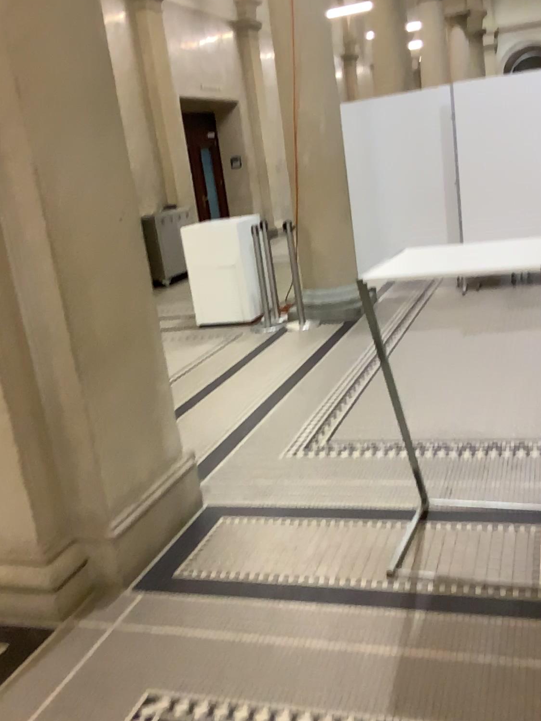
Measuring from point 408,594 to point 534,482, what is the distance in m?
0.99

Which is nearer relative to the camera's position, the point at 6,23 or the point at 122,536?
the point at 6,23

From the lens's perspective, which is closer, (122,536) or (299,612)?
(299,612)

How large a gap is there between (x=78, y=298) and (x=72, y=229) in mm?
252

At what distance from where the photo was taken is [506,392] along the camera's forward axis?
14.6 ft

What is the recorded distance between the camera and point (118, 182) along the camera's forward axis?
3125 millimetres

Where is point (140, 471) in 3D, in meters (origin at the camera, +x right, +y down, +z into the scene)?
(-0.53, 0.45, 3.15)

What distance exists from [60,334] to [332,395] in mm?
2391

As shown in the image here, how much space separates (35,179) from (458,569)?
203cm

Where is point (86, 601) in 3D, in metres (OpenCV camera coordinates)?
(-0.68, 0.90, 2.88)

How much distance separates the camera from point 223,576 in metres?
2.95

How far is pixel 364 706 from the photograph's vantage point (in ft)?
7.08

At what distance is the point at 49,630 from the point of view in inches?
109

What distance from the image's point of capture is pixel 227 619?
266 centimetres

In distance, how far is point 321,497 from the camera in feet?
11.5

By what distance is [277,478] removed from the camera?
12.4 ft

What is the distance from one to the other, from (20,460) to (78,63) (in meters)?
1.48

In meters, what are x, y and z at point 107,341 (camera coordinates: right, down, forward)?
(-0.63, -0.07, 3.01)

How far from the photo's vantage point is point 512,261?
2.48 meters

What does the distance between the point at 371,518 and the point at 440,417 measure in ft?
3.87
